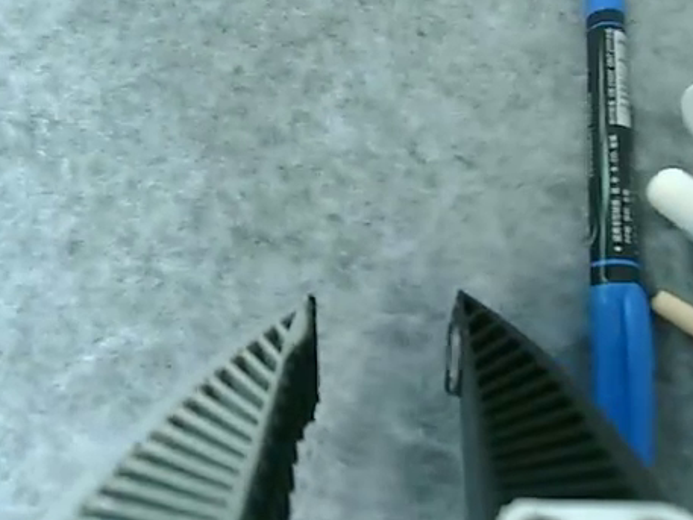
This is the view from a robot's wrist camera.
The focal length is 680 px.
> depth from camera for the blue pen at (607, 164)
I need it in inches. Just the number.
6.1
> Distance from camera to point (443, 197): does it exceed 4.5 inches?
yes
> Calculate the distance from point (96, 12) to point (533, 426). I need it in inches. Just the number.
6.7
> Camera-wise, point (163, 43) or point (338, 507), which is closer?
point (338, 507)
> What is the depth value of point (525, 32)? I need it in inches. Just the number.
6.9
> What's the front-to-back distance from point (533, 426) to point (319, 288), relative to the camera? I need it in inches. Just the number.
2.8
